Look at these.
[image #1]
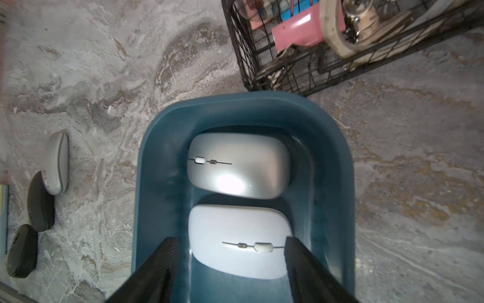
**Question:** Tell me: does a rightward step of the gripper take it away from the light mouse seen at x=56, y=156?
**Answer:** yes

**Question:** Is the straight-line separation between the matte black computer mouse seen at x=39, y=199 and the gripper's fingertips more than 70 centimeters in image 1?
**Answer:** no

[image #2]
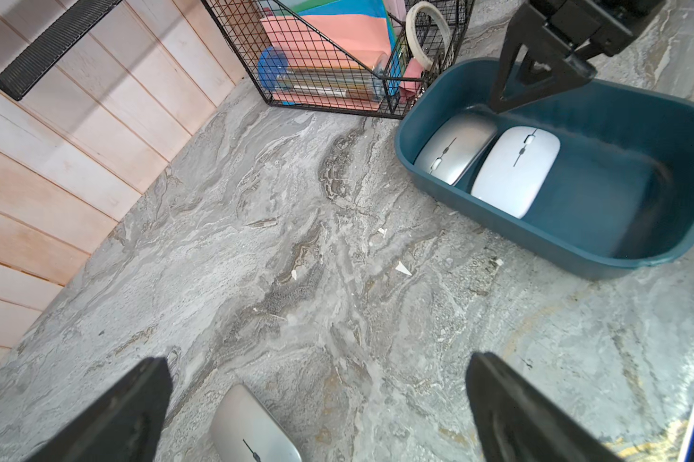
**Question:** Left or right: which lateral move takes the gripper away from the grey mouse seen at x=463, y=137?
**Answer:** left

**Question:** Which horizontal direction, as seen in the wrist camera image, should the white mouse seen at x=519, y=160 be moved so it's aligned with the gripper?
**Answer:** left

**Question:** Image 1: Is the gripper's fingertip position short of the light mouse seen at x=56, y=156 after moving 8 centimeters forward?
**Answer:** yes

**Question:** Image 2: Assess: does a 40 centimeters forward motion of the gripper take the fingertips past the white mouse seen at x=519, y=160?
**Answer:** yes

